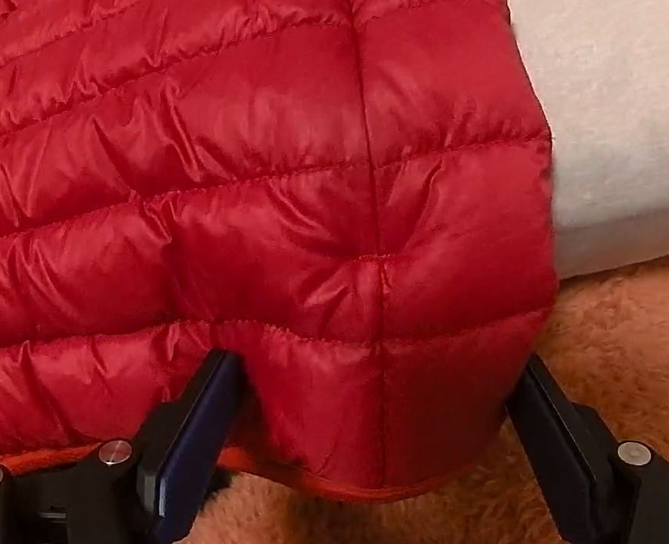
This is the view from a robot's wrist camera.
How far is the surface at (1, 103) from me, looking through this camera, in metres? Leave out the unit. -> 0.128
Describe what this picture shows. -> Two dark gripper fingers are positioned at the lower edge of a red quilted, puffy garment lying on a fuzzy orange-brown surface, with a pale fabric item at the right.
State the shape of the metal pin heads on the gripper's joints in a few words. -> Small and round.
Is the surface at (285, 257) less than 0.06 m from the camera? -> nope
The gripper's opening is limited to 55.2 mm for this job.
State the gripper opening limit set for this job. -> The gripper opening limit is 55.2 mm.
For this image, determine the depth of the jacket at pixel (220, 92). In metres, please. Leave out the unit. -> 0.099
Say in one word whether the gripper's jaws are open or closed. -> Open
